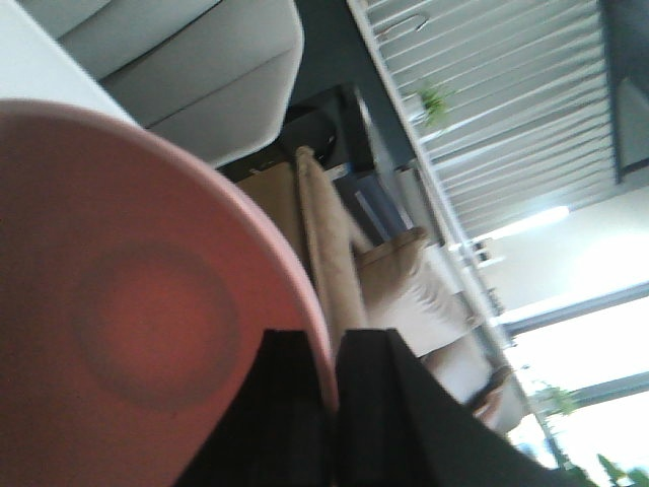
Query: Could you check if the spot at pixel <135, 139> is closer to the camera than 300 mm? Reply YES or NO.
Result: YES.
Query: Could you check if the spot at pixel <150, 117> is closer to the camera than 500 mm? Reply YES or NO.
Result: NO.
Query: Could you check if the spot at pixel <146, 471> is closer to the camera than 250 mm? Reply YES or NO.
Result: YES.
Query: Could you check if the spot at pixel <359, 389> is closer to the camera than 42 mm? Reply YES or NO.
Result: NO.
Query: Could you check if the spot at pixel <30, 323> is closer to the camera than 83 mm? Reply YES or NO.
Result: NO.
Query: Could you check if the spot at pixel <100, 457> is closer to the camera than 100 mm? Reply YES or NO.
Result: NO.
